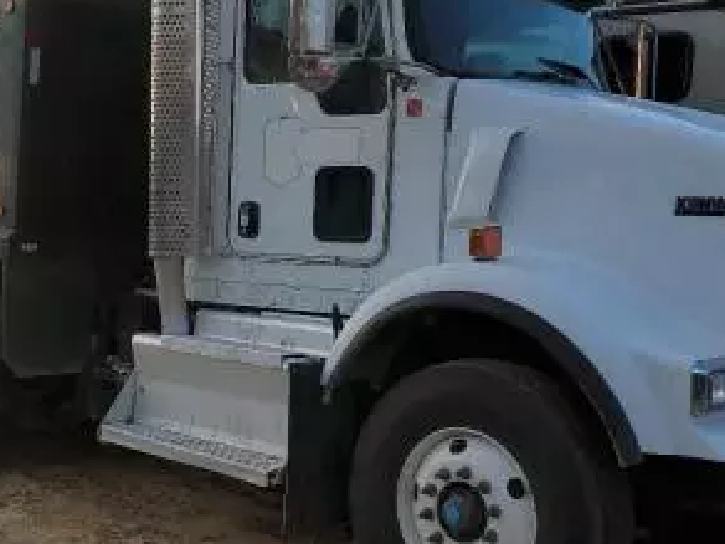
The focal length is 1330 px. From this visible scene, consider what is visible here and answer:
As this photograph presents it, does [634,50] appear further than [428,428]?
Yes

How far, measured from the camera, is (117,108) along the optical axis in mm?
7258

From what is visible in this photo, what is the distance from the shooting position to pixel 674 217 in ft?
15.6

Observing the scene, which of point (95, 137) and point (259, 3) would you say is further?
point (95, 137)

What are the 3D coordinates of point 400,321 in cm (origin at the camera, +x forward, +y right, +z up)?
(520, 15, -19)

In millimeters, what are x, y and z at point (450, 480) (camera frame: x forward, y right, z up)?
(4909, 318, -757)

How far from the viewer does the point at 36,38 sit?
268 inches

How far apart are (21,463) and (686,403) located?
4507mm

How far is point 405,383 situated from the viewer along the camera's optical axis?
201 inches

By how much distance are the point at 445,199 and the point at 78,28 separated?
9.08 feet

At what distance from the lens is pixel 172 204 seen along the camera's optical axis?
6087mm

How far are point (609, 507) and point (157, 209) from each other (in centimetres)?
256

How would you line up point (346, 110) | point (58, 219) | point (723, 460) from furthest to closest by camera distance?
1. point (58, 219)
2. point (346, 110)
3. point (723, 460)

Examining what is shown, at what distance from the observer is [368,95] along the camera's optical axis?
5.45 meters

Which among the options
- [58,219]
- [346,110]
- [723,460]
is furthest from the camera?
[58,219]

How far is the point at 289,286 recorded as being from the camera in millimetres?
5870

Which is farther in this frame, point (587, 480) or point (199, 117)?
point (199, 117)

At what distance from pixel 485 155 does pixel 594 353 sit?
3.14 ft

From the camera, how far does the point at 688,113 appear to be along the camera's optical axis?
5.30 m

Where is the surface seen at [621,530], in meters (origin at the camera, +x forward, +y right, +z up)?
(4.66, 0.88, -0.88)

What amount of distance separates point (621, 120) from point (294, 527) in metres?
2.05

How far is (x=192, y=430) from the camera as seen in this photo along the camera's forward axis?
616cm

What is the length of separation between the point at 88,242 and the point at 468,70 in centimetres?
270
